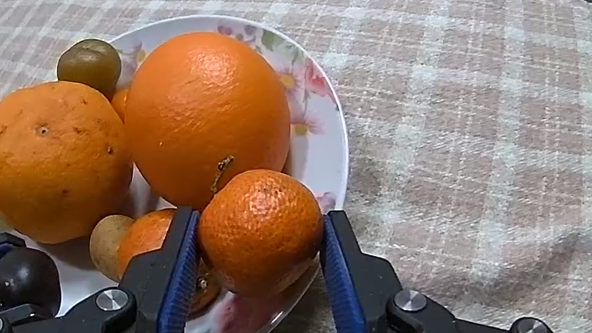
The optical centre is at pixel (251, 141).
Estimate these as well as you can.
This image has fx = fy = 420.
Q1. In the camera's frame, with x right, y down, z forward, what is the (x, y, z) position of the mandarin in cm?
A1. (0.1, 2.9, 10.2)

